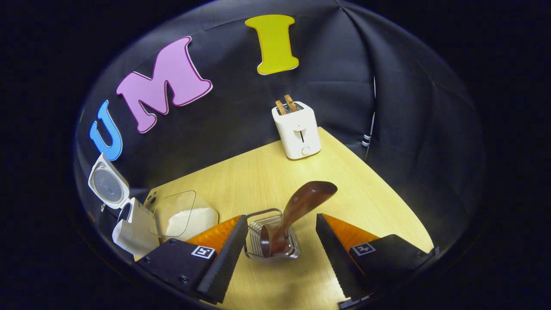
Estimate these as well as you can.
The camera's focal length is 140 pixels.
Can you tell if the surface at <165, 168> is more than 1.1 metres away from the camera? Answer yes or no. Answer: No
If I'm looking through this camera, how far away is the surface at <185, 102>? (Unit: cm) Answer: 35.6 centimetres
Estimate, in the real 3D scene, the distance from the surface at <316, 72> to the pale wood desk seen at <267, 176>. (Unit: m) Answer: 0.477 metres
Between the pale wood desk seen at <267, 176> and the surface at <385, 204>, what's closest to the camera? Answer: The surface at <385, 204>
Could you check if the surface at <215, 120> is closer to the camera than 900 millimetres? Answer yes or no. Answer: Yes
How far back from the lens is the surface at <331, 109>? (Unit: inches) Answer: 20.5 inches
